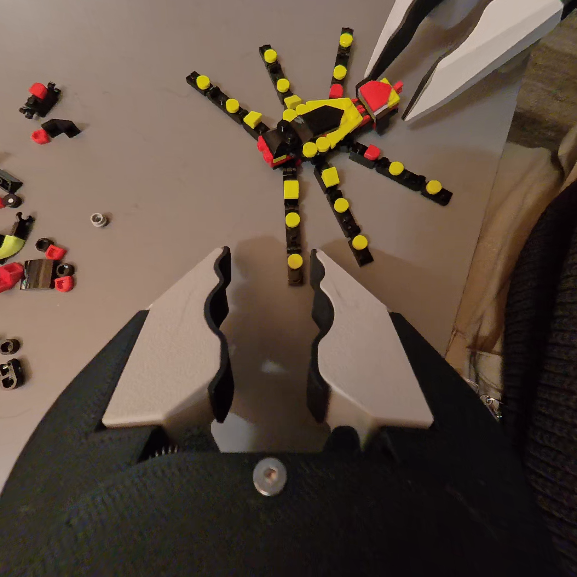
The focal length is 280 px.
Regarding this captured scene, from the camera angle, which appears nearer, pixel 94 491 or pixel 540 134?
pixel 94 491

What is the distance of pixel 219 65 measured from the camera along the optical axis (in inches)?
7.25

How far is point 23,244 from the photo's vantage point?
15.1 centimetres

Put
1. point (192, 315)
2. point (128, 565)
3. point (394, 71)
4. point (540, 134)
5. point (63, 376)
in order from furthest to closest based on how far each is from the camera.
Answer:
1. point (540, 134)
2. point (394, 71)
3. point (63, 376)
4. point (192, 315)
5. point (128, 565)

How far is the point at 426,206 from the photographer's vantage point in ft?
0.57

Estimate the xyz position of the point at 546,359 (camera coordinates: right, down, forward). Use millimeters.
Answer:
(117, 32, 137)

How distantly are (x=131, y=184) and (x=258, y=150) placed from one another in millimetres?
79

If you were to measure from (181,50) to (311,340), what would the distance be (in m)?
0.21

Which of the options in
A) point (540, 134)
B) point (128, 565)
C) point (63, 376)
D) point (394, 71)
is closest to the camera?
point (128, 565)

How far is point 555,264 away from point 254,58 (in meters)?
0.22

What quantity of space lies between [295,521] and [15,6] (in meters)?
0.33

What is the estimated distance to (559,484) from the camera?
11.8 cm

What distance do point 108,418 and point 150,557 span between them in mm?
30

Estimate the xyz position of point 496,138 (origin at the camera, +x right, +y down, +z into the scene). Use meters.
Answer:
(0.133, -0.097, 0.187)

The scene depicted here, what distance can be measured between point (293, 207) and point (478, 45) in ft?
0.36

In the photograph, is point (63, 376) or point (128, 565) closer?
point (128, 565)

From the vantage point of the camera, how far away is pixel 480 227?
174mm

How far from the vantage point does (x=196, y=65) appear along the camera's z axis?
183 millimetres

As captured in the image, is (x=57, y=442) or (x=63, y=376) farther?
(x=63, y=376)

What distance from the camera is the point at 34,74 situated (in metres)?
0.17

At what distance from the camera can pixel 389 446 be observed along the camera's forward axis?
2.43 inches

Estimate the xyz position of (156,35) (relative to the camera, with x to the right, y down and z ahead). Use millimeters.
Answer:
(-90, -173, 185)

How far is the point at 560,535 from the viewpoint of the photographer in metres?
0.12
